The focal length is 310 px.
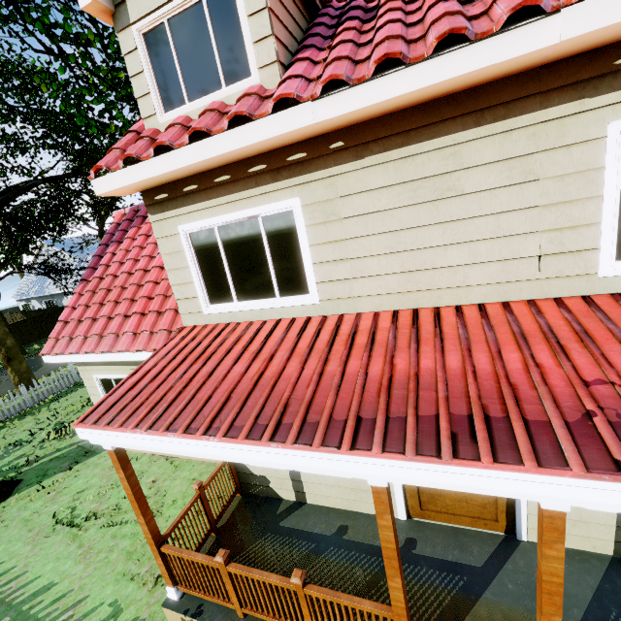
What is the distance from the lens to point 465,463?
2029mm

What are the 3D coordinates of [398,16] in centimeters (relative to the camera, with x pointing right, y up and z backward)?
(90, 300, -317)

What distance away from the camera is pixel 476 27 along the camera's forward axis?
2545 millimetres

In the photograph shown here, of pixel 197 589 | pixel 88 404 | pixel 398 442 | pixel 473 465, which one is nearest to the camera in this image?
pixel 473 465

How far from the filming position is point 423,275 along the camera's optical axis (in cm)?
369

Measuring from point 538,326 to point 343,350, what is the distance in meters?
1.90

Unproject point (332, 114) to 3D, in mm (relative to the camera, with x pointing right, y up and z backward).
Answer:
(213, 1910, -3033)

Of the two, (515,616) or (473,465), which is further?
(515,616)

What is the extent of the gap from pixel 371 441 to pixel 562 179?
3.05 m

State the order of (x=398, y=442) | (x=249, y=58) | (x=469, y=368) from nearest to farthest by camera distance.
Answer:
(x=398, y=442) → (x=469, y=368) → (x=249, y=58)

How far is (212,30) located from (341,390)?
435 centimetres

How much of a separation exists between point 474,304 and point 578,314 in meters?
0.91

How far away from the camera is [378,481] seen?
2.54m

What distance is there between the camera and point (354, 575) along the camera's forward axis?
4336mm

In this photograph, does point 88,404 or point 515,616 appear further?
point 88,404

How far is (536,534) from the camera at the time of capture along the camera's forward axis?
4.27 metres

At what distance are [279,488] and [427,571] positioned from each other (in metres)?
2.66

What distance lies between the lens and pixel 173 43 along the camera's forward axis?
151 inches

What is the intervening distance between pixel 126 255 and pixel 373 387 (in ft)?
26.9

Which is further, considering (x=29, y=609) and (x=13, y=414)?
(x=13, y=414)

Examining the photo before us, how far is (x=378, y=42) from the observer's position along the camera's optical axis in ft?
9.67

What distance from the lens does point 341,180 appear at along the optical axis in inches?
144

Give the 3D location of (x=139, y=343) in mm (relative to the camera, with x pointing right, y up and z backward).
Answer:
(-3538, -671, -6414)
